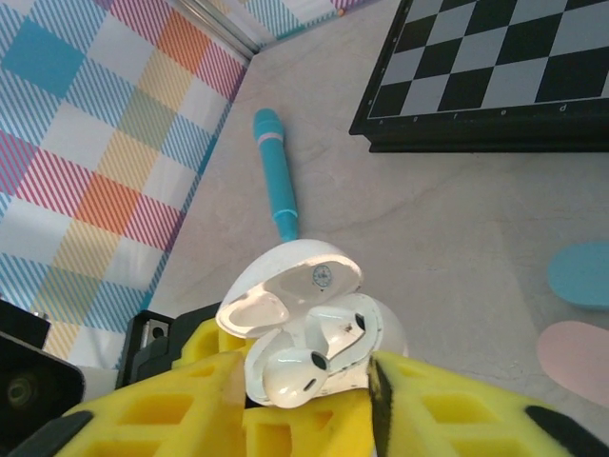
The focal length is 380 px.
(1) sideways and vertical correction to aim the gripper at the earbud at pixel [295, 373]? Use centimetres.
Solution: left: 0.3, down: 0.3
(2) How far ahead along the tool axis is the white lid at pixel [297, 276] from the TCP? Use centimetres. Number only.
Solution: 1.8
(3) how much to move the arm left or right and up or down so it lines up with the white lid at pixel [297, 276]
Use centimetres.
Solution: left: 0.2, up: 1.6
